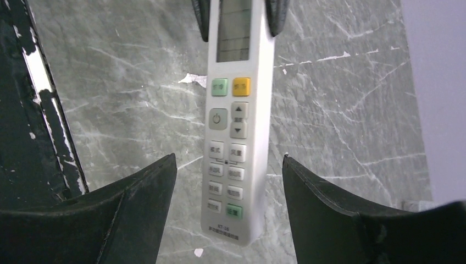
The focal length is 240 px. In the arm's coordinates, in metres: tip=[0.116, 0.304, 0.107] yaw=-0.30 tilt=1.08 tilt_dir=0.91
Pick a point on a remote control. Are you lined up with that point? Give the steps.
Remote control: pixel (242, 43)
Spot straight below the gripper: (228, 160)
Gap right in the image ~ -0.007 m, ignoring height (the point only appears right of the landing spot because of the viewpoint)
Gap up in the image ~ 0.064 m
Image right, in the arm's axes = (cos(yaw), sin(yaw)) = (cos(-0.30), sin(-0.30)) = (0.955, -0.296)
Image up, in the arm's axes = (-sin(yaw), cos(yaw)) = (0.296, 0.955)
Move = gap right * image right + gap up * image up = -0.007 * (0.955, -0.296) + 0.064 * (0.296, 0.955) = (0.012, 0.063) m
New position = tip + move = (0.116, 0.304) + (0.012, 0.063) = (0.128, 0.367) m
Distance to move = sqrt(0.012**2 + 0.063**2) = 0.064 m
Lined up (within 0.02 m)? 0.064 >= 0.02, so no
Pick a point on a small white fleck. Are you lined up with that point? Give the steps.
Small white fleck: pixel (199, 250)
Spot straight below the gripper: (228, 160)
Gap right in the image ~ 0.027 m, ignoring height (the point only appears left of the landing spot because of the viewpoint)
Gap up in the image ~ -0.093 m
Image right, in the arm's axes = (cos(yaw), sin(yaw)) = (cos(-0.30), sin(-0.30)) = (0.955, -0.296)
Image up, in the arm's axes = (-sin(yaw), cos(yaw)) = (0.296, 0.955)
Move = gap right * image right + gap up * image up = 0.027 * (0.955, -0.296) + (-0.093) * (0.296, 0.955) = (-0.002, -0.097) m
New position = tip + move = (0.116, 0.304) + (-0.002, -0.097) = (0.114, 0.207) m
Distance to move = sqrt((-0.002)**2 + (-0.097)**2) = 0.097 m
Lined up (within 0.02 m)? 0.097 >= 0.02, so no
